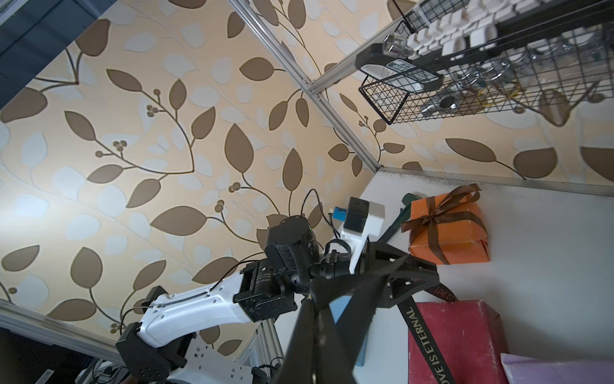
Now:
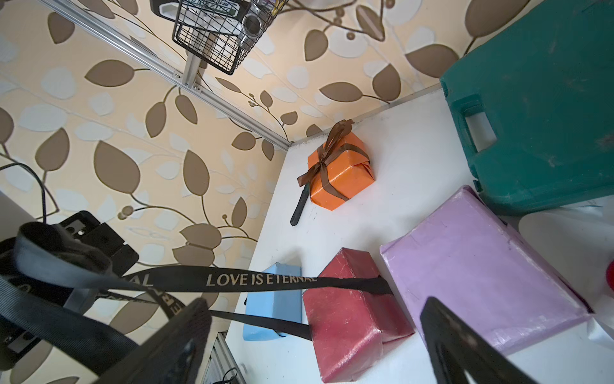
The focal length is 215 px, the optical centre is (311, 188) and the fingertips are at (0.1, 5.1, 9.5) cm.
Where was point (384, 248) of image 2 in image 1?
[511, 359]
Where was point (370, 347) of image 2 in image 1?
out of view
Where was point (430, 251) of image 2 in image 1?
out of view
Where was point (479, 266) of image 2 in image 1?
out of view
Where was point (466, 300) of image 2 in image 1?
out of view
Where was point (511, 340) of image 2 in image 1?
out of view
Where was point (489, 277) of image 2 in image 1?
out of view
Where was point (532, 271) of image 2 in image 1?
out of view
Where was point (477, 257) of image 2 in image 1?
out of view
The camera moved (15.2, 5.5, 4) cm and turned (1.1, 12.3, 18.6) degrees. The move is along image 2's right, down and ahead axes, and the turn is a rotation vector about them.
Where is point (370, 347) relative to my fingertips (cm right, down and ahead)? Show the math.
Same point in image 1: out of view, so can't triangulate
Estimated depth ≈ 28.8 cm
Right of the camera ≈ 7.8 cm
Down from the camera ≈ 20.0 cm
From the fingertips = (right, down, depth) - fingertips = (7.8, 20.0, 28.8) - (0.1, 5.1, 9.5) = (7.7, 14.9, 19.3) cm
Would closing now pinch that exact spot? no
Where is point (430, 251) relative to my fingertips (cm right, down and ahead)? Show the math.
Same point in image 1: out of view, so can't triangulate
Estimated depth ≈ 25.8 cm
Right of the camera ≈ 14.3 cm
Down from the camera ≈ 7.1 cm
From the fingertips = (right, down, depth) - fingertips = (14.3, 7.1, 25.8) - (0.1, 5.1, 9.5) = (14.2, 2.0, 16.3) cm
Would closing now pinch that exact spot? no
